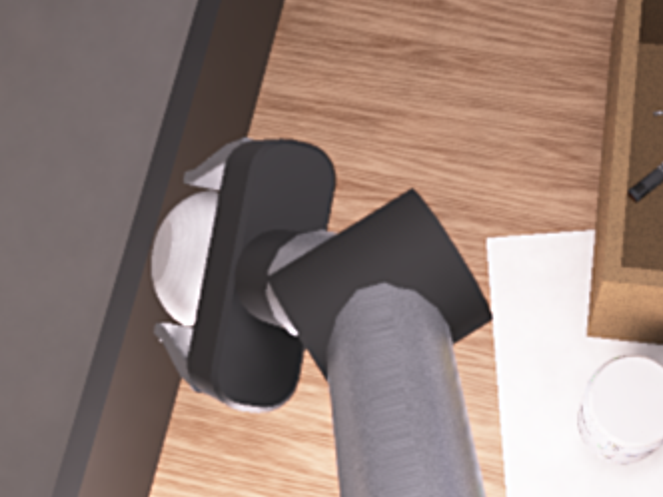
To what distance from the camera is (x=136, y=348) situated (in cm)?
98.4

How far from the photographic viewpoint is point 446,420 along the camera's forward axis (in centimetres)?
43.3

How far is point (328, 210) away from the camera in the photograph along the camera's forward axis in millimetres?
643

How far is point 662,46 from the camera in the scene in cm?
112.8

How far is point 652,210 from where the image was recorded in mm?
1090
